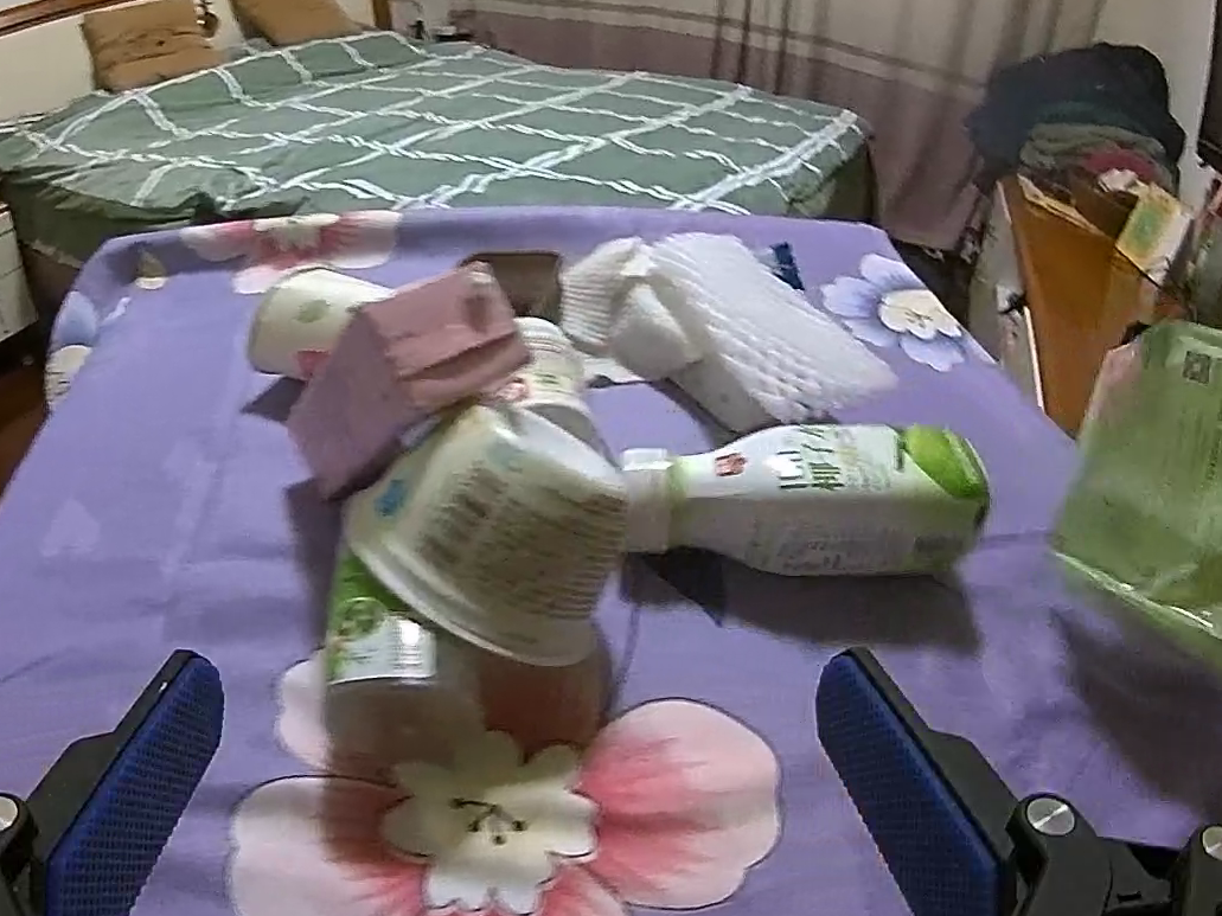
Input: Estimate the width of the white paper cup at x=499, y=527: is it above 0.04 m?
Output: Yep.
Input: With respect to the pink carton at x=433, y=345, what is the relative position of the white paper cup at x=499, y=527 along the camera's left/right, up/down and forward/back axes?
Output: Right by 0.020 m, down by 0.053 m, back by 0.013 m.
